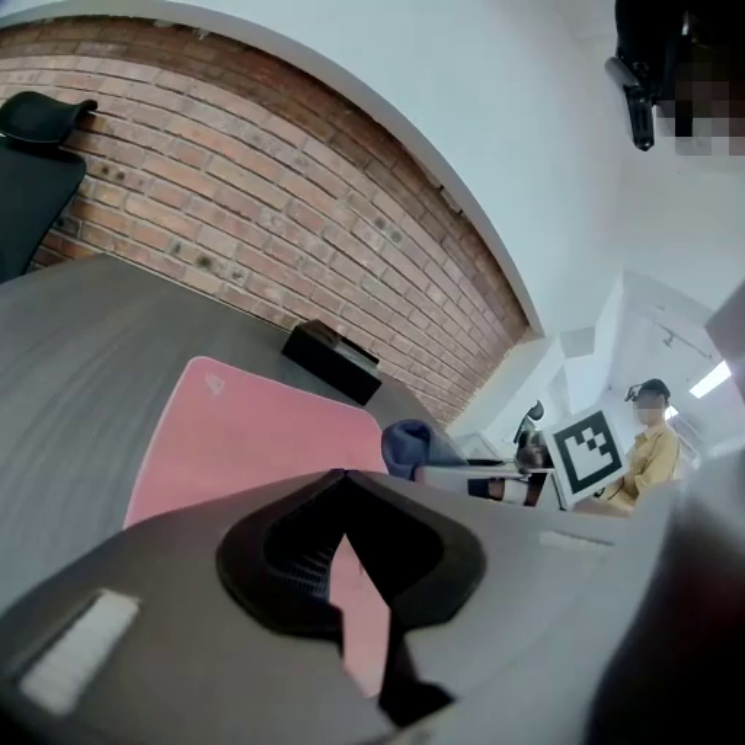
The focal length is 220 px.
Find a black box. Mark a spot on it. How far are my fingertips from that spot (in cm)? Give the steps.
Where the fingertips would meet: pixel (357, 467), depth ≈ 11.0 cm
Black box: pixel (332, 360), depth ≈ 52.3 cm
Forward = object depth − fingertip depth = 52.3 − 11.0 = 41.3 cm
Right of the fingertips ≈ -3.2 cm
Down from the fingertips ≈ -6.9 cm
Total distance = √(forward² + right² + down²) = √(41.3² + (-3.2)² + (-6.9)²) = 42.0 cm
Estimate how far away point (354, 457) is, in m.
0.354
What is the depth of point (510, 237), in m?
0.600
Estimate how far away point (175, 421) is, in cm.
21.6
